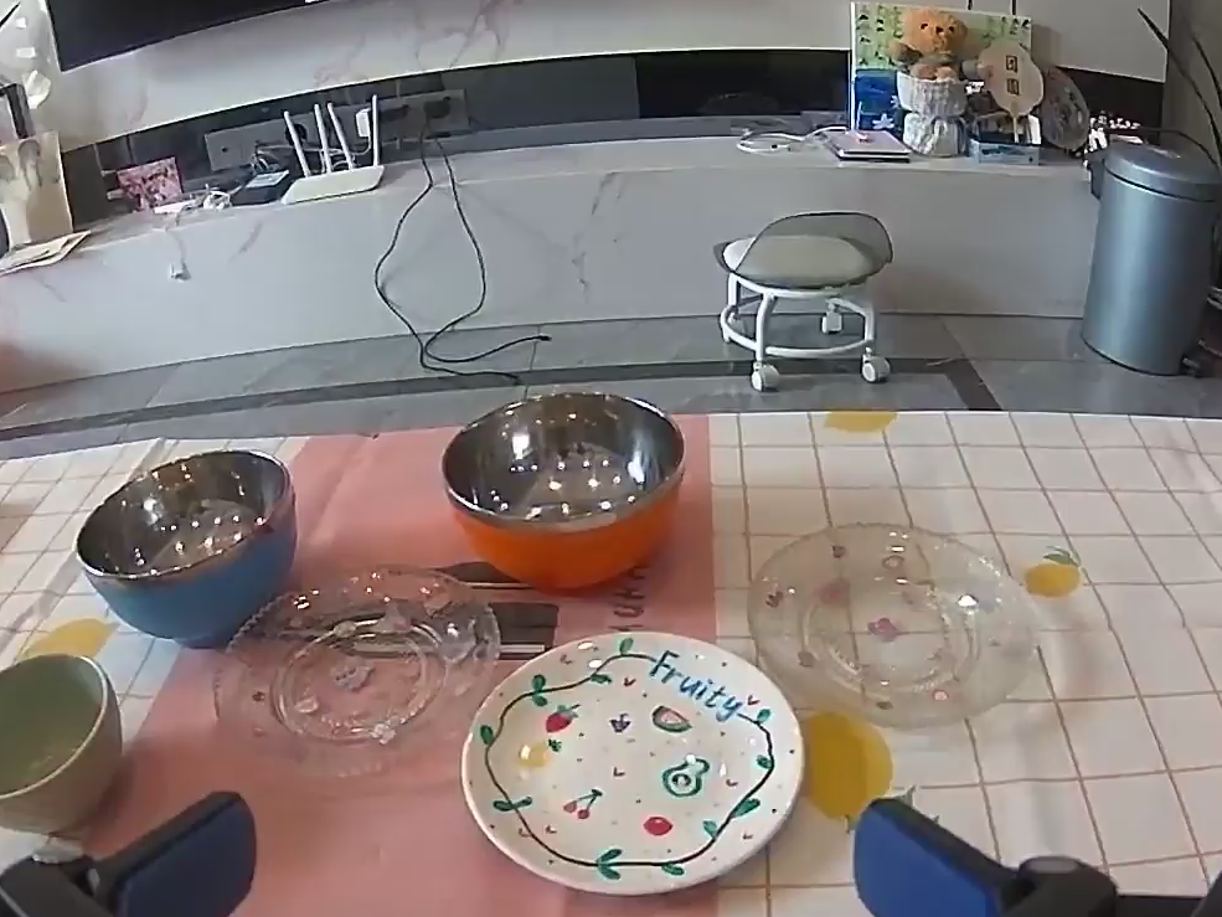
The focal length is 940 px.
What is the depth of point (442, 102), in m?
1.724
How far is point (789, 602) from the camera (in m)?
0.468
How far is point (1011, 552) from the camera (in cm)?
49.3
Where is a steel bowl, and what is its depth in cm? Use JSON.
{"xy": [561, 489], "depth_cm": 51.3}
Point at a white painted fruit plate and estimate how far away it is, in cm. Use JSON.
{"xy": [630, 763], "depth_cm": 40.2}
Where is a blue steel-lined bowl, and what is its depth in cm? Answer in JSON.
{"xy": [196, 511], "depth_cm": 51.6}
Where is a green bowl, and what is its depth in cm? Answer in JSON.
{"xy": [30, 752], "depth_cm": 42.1}
